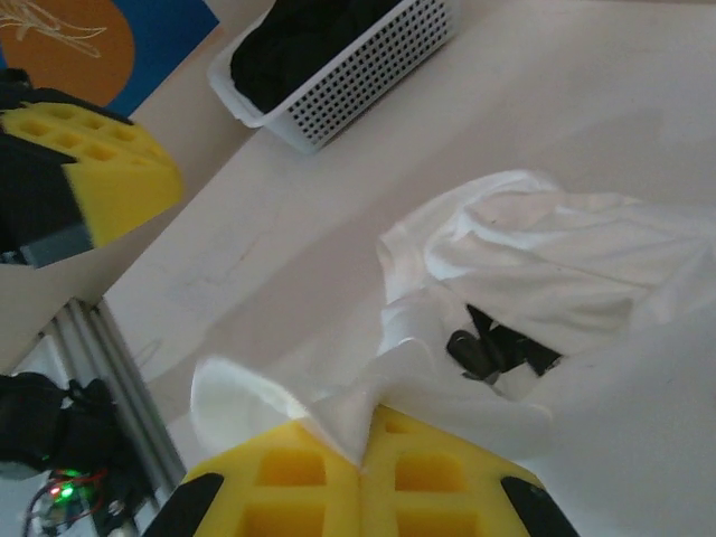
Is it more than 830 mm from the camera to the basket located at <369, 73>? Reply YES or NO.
NO
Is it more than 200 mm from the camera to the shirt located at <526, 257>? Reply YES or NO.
YES
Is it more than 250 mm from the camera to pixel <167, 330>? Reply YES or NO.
YES
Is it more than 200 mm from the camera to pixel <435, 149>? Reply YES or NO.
YES
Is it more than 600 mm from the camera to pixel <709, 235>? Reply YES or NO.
NO
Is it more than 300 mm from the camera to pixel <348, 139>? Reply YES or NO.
YES
